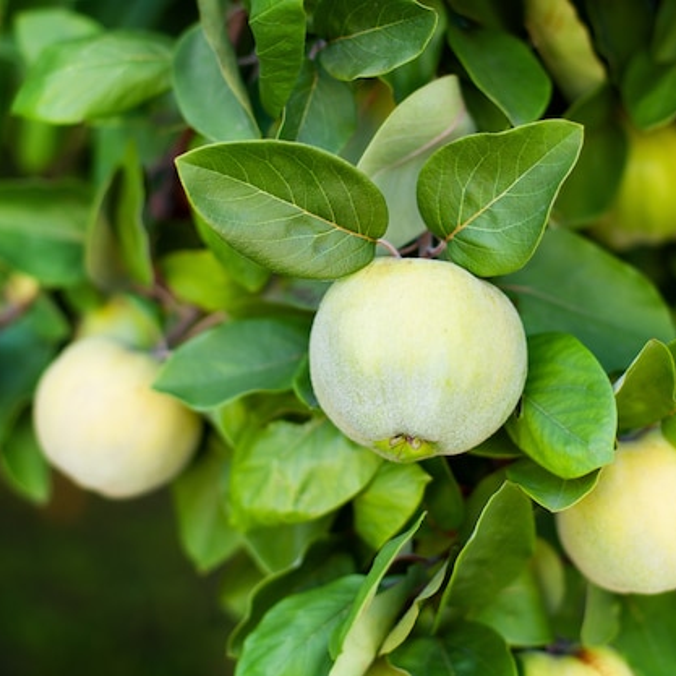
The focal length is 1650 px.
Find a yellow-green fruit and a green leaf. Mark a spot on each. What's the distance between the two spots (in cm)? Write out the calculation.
Yellow-green fruit: at (417, 357), depth ≈ 58.5 cm
Green leaf: at (286, 206), depth ≈ 59.3 cm
Difference in the image plane ≈ 7.2 cm
Depth difference = 59.3 - 58.5 = 0.8 cm
Total distance = √(difference in the image plane² + depth difference²) = √(7.2² + 0.8²) = 7.2 cm
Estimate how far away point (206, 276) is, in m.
0.737
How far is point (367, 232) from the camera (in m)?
0.610
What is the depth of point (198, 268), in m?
0.740
